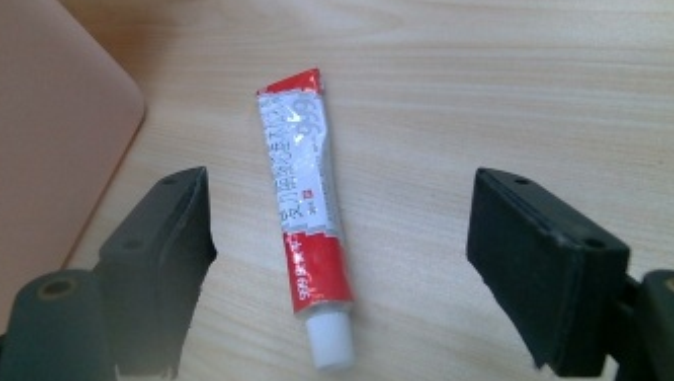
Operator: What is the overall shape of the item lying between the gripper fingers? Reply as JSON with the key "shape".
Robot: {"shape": "long and narrow, with a flat end and a rounded cap"}
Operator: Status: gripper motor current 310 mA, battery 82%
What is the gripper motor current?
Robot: 310 mA
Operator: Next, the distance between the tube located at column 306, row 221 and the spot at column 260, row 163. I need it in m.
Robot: approximately 0.051 m
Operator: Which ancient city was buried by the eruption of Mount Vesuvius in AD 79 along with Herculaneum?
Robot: Pompeii
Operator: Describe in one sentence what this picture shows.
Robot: A red and white tube with a white cap lies on a light wooden surface between two dark gripper fingers, with a pinkish object at the upper left.
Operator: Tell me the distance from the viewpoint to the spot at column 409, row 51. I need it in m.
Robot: approximately 0.208 m
